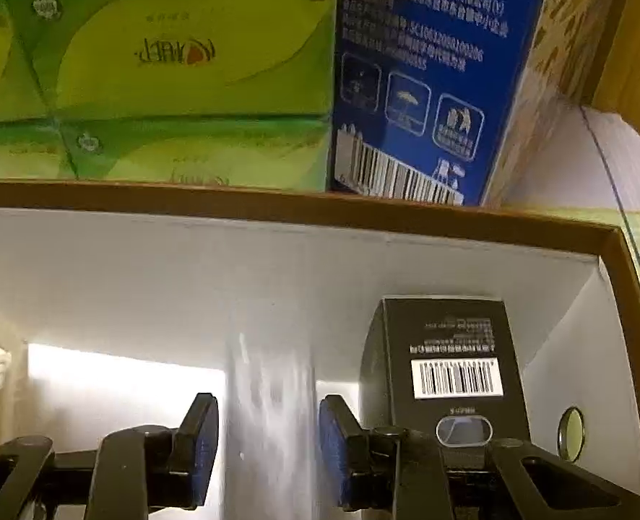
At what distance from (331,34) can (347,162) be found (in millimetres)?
97

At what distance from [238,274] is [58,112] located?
129 mm

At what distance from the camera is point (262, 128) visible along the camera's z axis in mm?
239

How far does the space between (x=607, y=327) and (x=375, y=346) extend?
7.9 centimetres

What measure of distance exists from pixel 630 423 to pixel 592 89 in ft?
1.118

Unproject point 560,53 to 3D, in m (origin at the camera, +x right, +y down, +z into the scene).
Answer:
(0.128, -0.108, 0.250)

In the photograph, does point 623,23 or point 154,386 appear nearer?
point 154,386

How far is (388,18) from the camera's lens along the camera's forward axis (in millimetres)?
214

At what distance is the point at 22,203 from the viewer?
161 mm

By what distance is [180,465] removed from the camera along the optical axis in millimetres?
92

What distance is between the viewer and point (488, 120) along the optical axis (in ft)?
0.712

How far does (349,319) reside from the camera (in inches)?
7.69

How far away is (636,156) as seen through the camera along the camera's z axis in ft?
1.190

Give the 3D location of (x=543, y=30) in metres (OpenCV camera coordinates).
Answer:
(0.093, -0.093, 0.193)

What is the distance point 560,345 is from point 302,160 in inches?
5.69

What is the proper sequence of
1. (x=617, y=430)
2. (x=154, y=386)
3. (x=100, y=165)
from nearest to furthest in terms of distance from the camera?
(x=617, y=430)
(x=154, y=386)
(x=100, y=165)

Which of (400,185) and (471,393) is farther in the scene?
(400,185)

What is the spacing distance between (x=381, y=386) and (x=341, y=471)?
2.87 inches

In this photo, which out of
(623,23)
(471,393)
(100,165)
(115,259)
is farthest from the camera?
(623,23)

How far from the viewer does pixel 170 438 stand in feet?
0.321

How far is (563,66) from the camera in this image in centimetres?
27.5

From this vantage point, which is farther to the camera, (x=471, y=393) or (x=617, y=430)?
(x=471, y=393)

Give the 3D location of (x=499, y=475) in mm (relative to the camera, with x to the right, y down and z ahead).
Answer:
(30, 34, 79)
